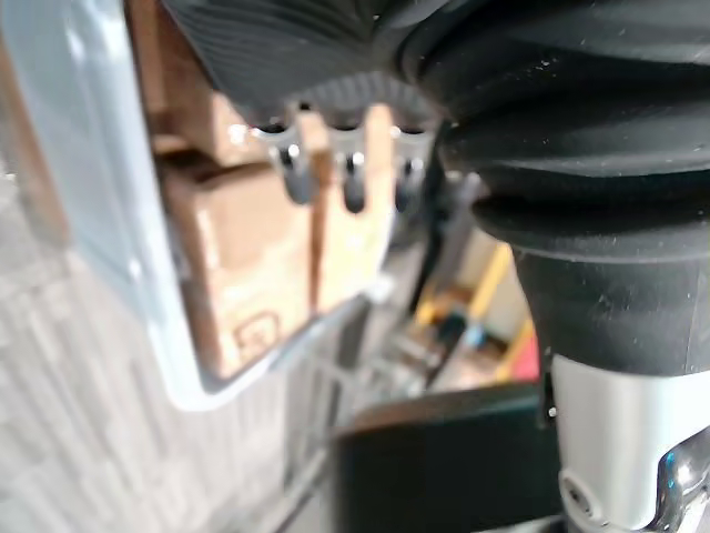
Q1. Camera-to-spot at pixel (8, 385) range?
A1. It's roughly 27.7 in from the lens.

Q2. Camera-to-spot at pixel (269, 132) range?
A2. It's roughly 6.4 in from the lens.

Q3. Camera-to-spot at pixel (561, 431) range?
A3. It's roughly 4.0 in from the lens.

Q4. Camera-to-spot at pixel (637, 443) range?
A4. It's roughly 3.7 in from the lens.

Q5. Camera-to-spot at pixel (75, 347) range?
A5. It's roughly 31.4 in from the lens.

